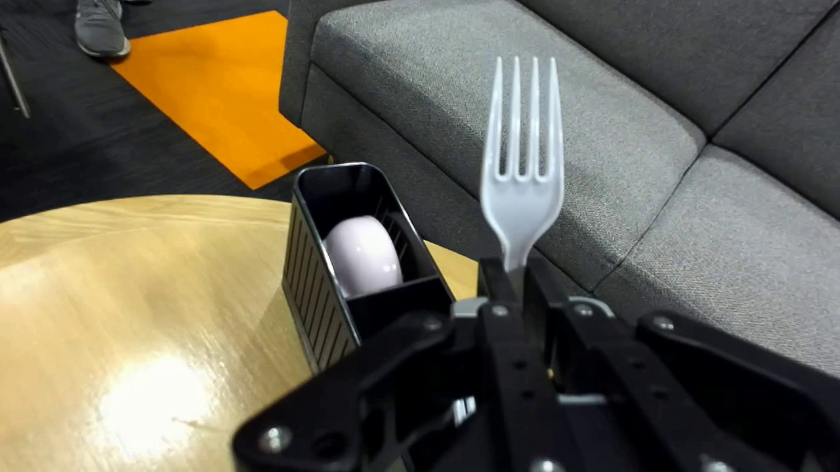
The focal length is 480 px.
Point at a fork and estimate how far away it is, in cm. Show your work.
Position in the image: (520, 191)
Opposite edges: (482, 178), (564, 178)
Span in pixels = 564 - 482 = 82 px
Physical span ≈ 3.1 cm
Depth = focal length · physical span / span in pixels = 480 · 3.1 / 82 = 18.1 cm
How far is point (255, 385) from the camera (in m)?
0.317
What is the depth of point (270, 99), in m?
1.422
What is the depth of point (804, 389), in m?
0.096
